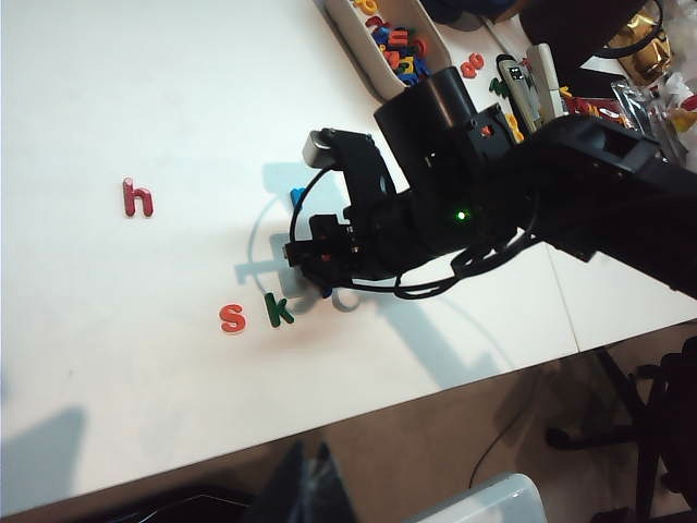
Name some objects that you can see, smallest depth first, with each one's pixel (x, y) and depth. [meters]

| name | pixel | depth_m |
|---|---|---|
| red letter h | [130, 194] | 0.409 |
| beige plastic tray | [350, 19] | 0.559 |
| black office chair | [664, 426] | 1.528 |

